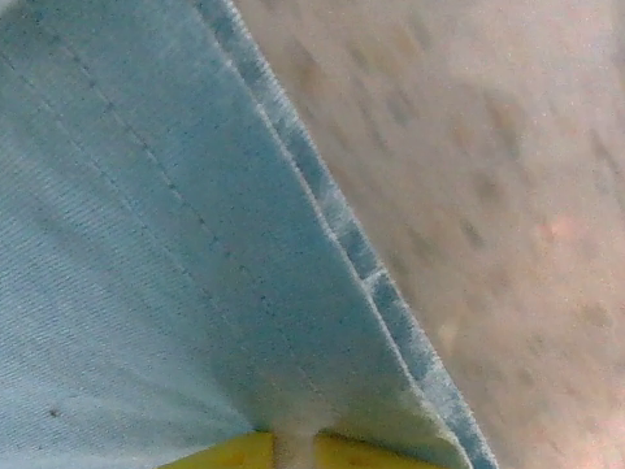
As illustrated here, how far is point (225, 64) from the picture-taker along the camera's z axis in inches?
2.21

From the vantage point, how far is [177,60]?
0.183 feet

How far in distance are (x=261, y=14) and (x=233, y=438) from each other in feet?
0.211

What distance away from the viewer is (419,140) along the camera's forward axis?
0.060m

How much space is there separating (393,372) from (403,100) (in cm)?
4.0

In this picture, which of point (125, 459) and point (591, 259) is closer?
point (591, 259)

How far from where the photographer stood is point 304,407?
0.081 meters

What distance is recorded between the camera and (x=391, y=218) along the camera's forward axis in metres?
0.065

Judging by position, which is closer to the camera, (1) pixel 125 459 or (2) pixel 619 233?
(2) pixel 619 233

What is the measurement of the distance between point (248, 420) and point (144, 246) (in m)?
0.036

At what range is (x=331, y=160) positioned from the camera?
62 millimetres

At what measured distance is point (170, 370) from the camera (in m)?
0.079

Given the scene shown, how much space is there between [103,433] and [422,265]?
6.5cm

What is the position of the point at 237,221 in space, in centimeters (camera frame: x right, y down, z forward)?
(-1.0, -0.2, 6.5)

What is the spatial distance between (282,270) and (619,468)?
71 mm

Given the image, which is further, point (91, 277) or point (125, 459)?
point (125, 459)

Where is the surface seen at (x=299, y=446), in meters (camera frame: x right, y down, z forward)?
(-0.002, 0.037, 0.086)

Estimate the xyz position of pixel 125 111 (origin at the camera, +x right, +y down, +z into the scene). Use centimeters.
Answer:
(-2.2, -1.4, 5.9)

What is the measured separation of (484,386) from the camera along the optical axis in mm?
80

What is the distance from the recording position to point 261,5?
54mm
